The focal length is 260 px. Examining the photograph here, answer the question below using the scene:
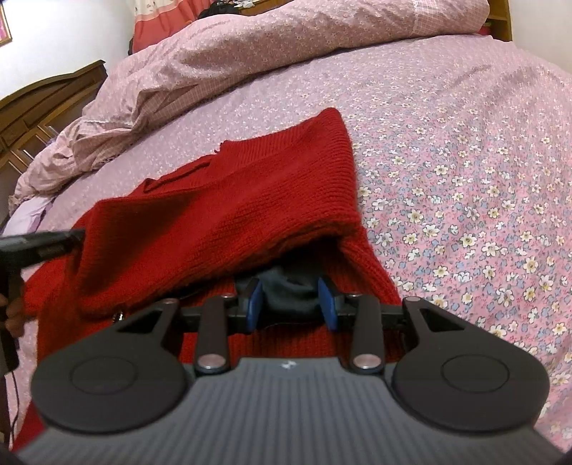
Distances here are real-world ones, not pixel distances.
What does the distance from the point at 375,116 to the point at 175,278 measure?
26.4 centimetres

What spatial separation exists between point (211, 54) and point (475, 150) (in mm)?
598

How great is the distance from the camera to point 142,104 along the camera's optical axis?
1.875 ft

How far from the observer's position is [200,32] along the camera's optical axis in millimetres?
897

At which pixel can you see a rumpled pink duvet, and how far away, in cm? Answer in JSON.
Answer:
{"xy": [250, 54], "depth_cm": 53.9}

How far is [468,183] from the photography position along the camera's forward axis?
0.172 metres

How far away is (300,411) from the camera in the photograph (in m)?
0.042

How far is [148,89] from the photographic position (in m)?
0.540

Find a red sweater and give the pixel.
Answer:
(229,215)

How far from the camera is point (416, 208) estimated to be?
0.177m

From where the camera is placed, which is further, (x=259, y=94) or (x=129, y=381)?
(x=259, y=94)

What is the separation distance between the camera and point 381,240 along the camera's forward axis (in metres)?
0.172

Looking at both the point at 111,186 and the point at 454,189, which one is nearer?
the point at 454,189

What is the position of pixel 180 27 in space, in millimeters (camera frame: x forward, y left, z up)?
(1880, 1034, 1831)

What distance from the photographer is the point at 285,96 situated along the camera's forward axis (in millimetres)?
438

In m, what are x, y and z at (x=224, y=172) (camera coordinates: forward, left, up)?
(0.280, 0.070, 0.052)

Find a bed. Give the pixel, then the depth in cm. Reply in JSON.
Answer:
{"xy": [465, 150], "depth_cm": 19.5}

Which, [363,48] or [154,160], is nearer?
[154,160]

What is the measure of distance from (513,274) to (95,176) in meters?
0.845

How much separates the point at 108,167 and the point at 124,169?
0.470 feet
